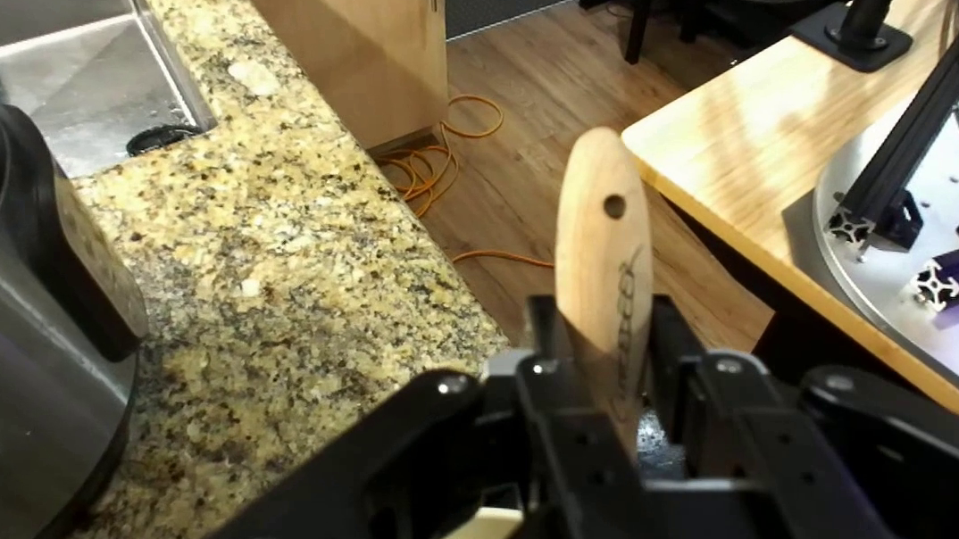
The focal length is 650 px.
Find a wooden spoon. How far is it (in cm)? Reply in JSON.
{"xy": [594, 244], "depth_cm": 14.7}
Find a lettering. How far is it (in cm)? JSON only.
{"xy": [628, 310], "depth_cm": 15.0}
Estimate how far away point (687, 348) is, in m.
0.136
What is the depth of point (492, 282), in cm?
154.6
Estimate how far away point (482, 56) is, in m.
2.106
